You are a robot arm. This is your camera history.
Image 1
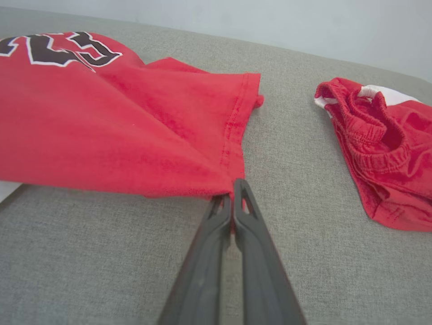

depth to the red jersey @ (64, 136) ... 13.4 cm
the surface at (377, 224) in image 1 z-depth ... 17.3 cm
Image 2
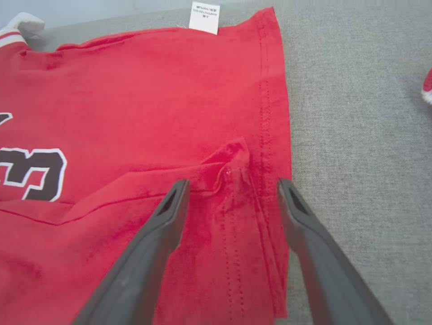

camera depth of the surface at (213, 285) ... 10.4 cm
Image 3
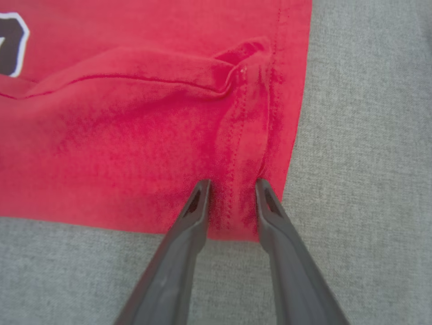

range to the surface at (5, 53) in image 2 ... 22.0 cm
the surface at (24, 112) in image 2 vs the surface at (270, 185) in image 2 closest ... the surface at (270, 185) in image 2
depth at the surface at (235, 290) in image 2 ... 10.0 cm
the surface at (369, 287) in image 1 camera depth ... 15.1 cm
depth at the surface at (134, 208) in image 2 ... 11.6 cm
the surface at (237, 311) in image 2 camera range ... 9.6 cm
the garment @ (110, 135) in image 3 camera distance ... 10.6 cm
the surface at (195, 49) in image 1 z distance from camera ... 30.8 cm
